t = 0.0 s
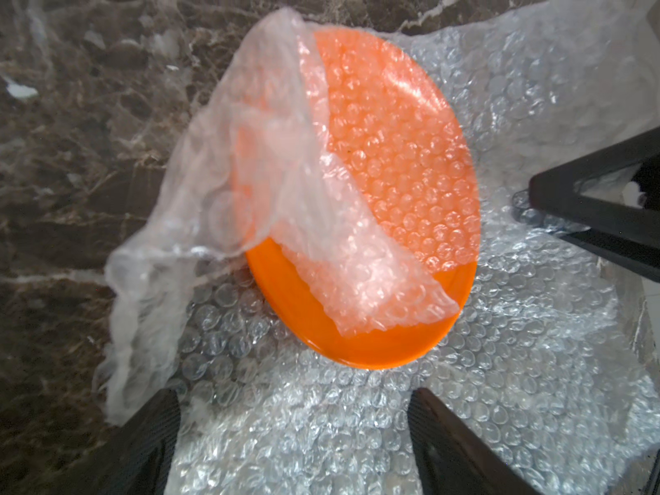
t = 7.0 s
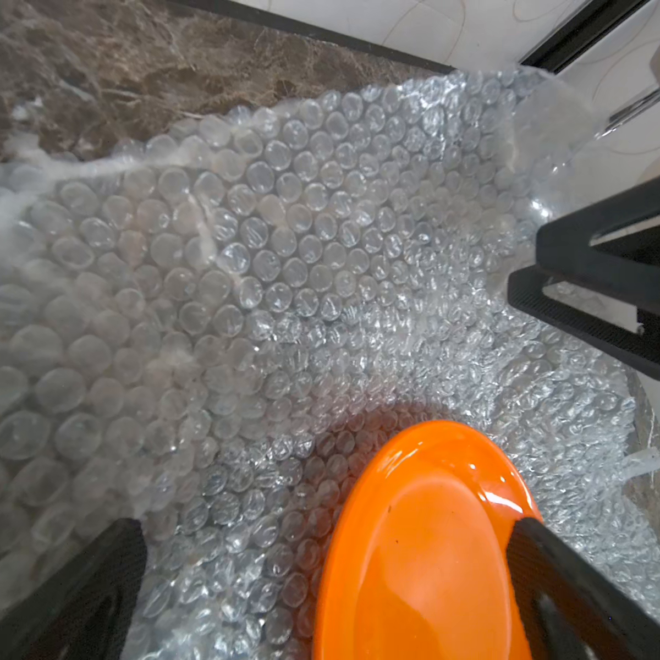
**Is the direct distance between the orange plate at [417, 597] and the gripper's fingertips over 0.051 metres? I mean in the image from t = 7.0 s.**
Yes

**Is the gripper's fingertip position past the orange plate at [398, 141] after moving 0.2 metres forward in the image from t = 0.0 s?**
Yes

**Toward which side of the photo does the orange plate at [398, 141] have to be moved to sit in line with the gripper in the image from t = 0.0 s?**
Left

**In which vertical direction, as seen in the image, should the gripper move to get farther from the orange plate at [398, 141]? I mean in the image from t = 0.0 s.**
Down

